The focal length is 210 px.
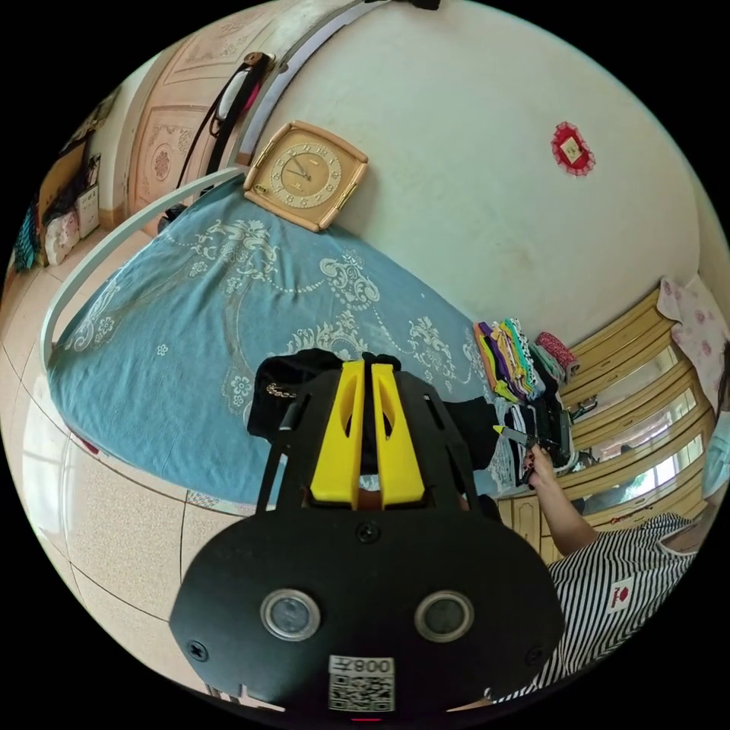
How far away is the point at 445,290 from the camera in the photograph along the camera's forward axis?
4.080ft

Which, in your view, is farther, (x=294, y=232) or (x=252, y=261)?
(x=294, y=232)

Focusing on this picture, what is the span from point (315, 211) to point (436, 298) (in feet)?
2.664

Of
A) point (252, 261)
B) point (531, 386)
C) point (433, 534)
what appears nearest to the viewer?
point (433, 534)

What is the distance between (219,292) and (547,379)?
1965 millimetres

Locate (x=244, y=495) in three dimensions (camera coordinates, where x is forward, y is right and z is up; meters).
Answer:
(0.328, -0.235, -0.239)

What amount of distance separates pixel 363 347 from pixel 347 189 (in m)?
0.682

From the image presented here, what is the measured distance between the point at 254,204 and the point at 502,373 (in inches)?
59.10

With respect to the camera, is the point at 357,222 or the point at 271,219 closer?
the point at 271,219

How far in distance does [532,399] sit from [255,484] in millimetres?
1791

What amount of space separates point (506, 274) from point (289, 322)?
1.292m

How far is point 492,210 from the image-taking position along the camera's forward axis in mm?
783

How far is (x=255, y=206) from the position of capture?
0.657 metres

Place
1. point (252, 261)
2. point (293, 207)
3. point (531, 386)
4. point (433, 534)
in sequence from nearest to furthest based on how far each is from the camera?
point (433, 534) → point (252, 261) → point (293, 207) → point (531, 386)

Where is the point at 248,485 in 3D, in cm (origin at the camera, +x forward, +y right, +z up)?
(33.3, -22.4, -21.7)

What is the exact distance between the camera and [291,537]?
0.045 meters

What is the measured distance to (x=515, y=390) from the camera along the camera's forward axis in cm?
117.5

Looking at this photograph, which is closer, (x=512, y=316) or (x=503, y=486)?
(x=503, y=486)

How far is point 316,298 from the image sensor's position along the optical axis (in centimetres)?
65.3

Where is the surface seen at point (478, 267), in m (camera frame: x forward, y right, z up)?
(1.082, 0.662, 0.611)

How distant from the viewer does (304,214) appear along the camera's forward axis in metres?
0.749

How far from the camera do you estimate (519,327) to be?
116.9cm

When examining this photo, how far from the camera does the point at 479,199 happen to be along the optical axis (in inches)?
29.54
